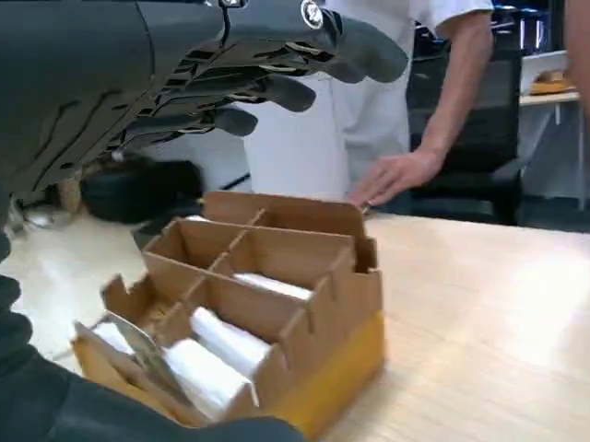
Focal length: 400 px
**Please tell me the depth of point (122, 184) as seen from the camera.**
That's 0.86 metres.

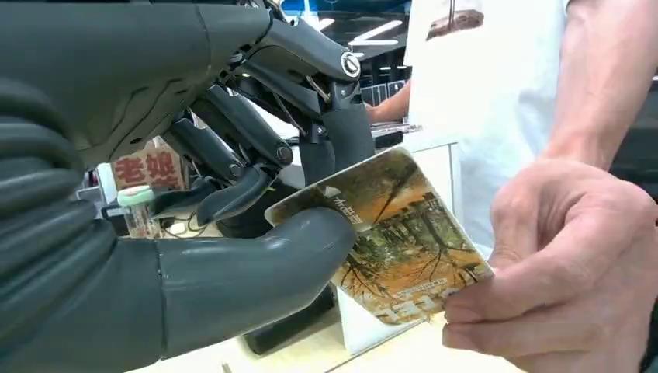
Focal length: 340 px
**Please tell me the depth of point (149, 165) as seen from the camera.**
That's 1.27 metres.

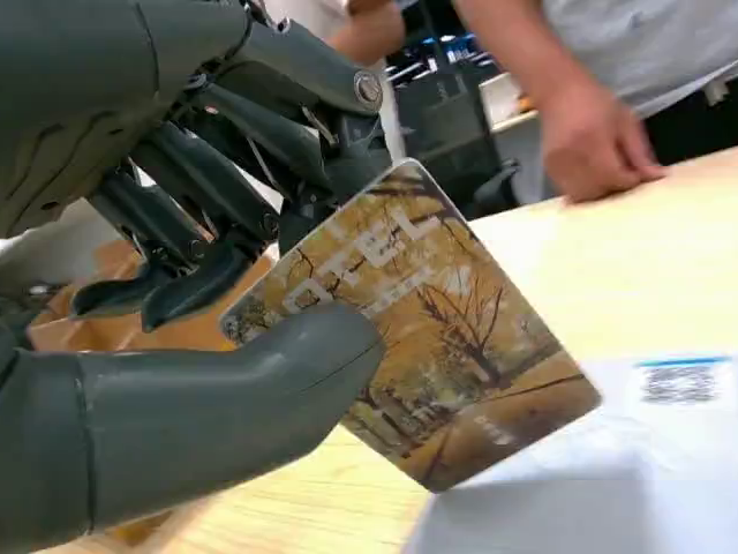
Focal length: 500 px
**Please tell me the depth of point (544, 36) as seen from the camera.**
That's 0.48 metres.

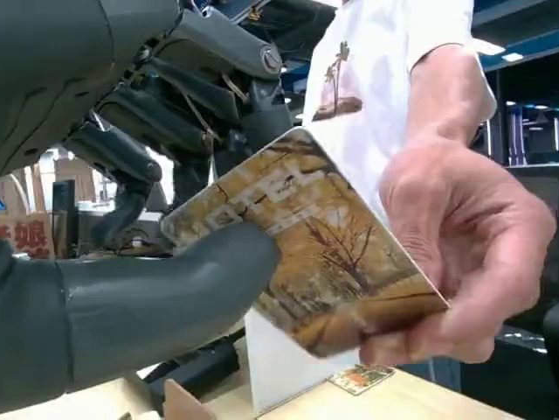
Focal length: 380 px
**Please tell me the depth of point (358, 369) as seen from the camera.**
That's 0.54 metres.

